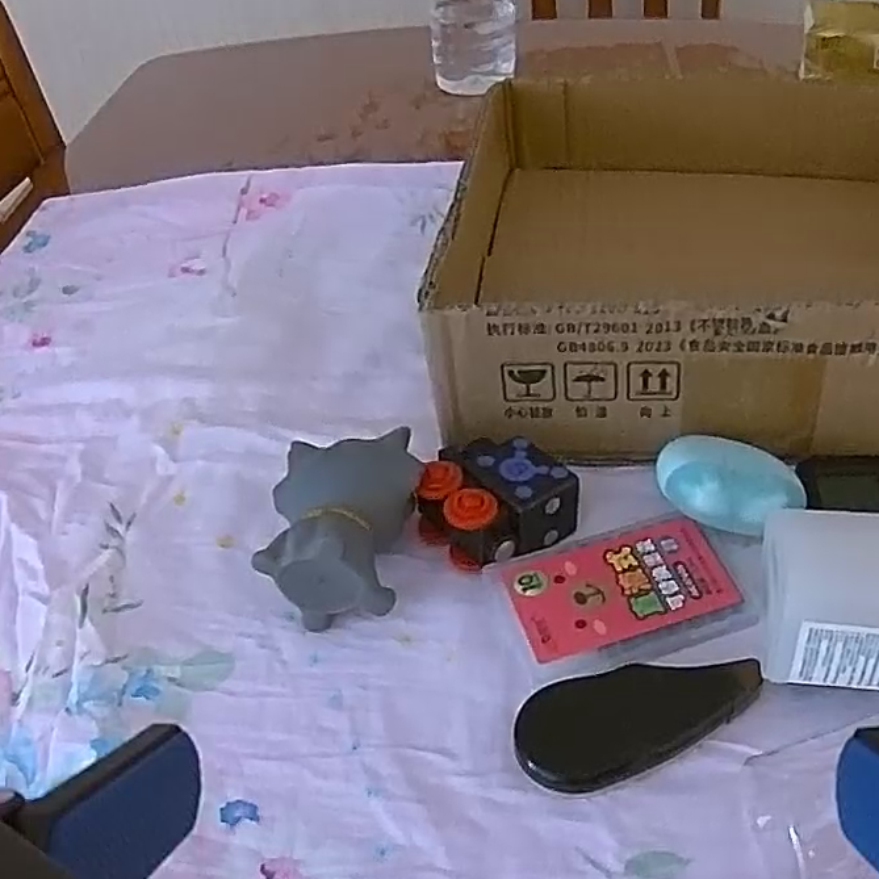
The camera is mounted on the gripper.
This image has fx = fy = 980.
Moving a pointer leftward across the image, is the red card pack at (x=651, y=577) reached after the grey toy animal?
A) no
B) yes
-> A
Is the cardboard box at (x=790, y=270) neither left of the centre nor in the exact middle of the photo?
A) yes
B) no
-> A
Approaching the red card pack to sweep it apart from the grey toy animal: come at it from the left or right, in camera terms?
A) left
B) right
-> A
